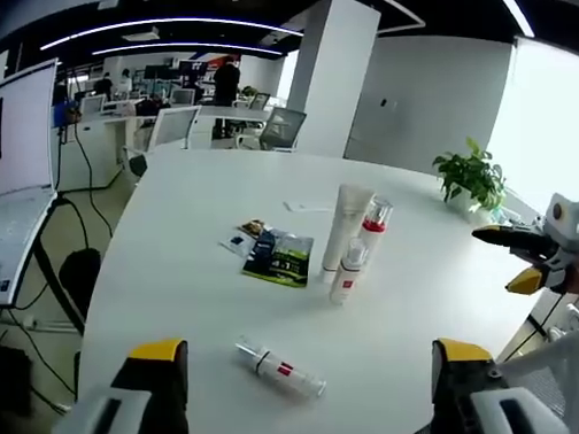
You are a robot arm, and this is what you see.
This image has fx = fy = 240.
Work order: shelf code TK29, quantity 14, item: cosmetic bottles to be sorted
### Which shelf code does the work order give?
The work order gives shelf code TK29.

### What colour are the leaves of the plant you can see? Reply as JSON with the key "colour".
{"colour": "green"}

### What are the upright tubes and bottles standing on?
The white table

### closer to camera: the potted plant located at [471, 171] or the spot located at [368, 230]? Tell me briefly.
The spot located at [368, 230] is nearer.

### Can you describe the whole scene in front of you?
I see a white table in an open office, with a few tubes and bottles, some small packets and a leafy plant on or beside it. Parts of grippers with yellow tips show at the edges of my view. Behind the table there are office chairs, desks, people and a large pillar.

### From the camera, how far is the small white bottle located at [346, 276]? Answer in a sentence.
The camera is 34.9 cm from the small white bottle located at [346, 276].

